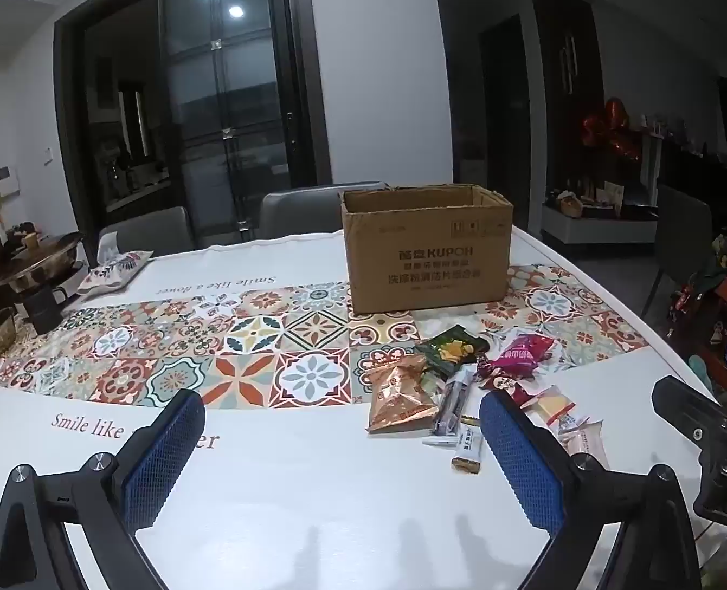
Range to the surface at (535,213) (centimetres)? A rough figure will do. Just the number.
261
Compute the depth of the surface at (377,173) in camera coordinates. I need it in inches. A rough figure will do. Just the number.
60
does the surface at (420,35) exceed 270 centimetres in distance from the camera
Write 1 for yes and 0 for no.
0
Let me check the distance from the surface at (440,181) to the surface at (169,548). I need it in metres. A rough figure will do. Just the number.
1.67
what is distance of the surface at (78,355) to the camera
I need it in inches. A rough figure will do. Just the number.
16
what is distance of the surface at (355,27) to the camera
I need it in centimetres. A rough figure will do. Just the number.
117
